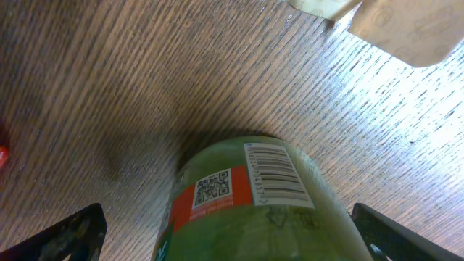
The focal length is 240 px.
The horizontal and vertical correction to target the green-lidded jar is 7mm right and 30mm up.
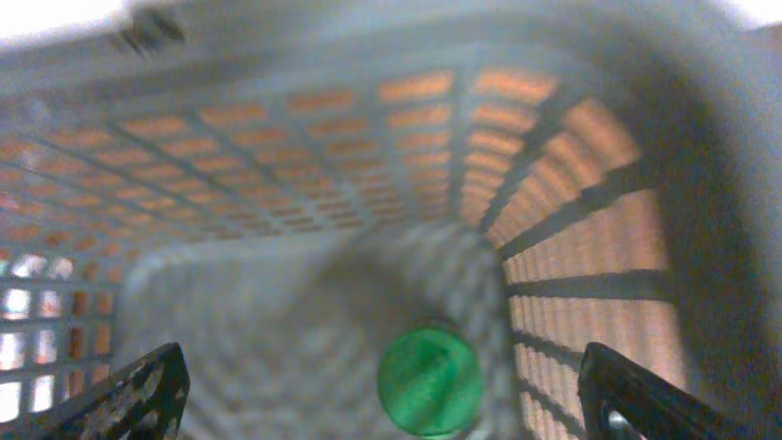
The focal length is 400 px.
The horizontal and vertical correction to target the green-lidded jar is 26mm right and 126mm down.
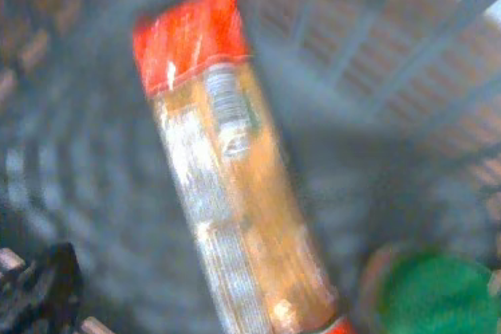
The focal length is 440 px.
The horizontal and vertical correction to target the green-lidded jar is 73mm right and 128mm down.
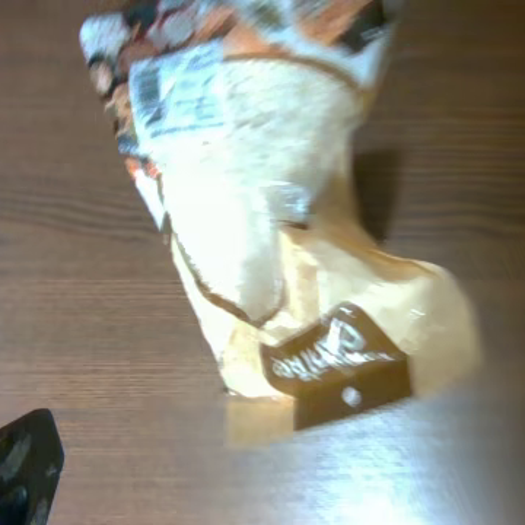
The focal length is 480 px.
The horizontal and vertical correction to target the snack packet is 33mm left and 58mm up.
